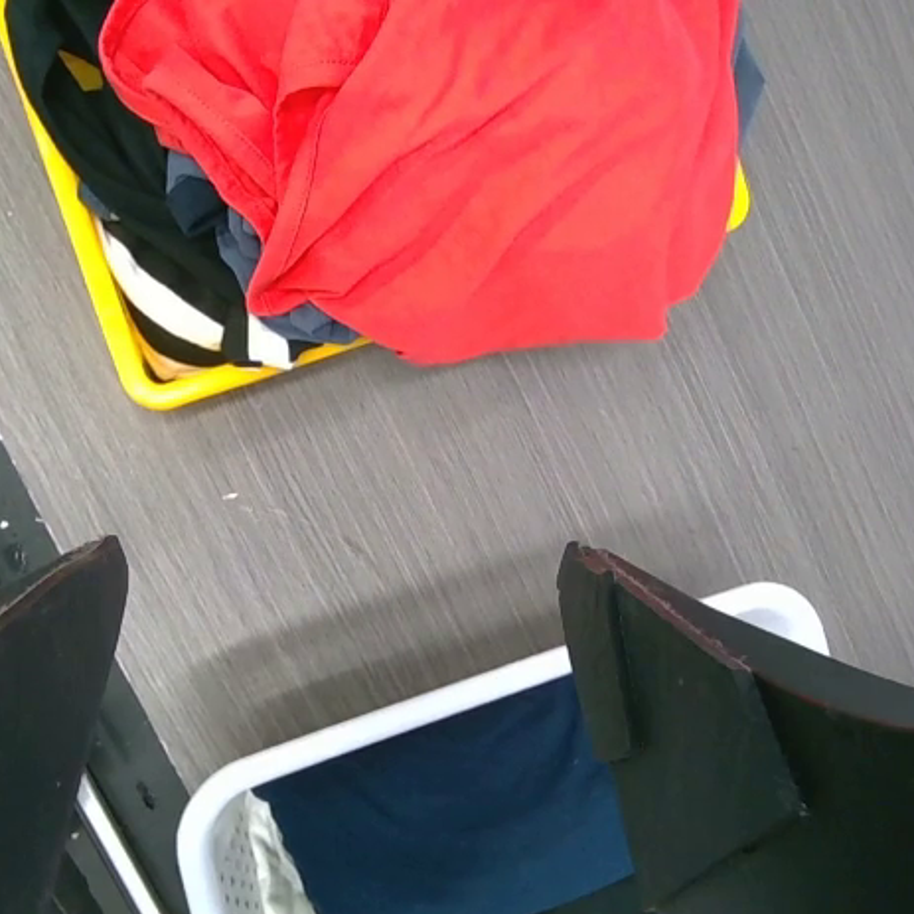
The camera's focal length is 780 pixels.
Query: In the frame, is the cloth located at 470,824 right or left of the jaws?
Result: right
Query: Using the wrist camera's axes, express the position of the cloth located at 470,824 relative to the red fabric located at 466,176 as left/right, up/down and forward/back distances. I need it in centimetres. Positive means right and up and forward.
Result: (0.8, -28.1, 4.2)
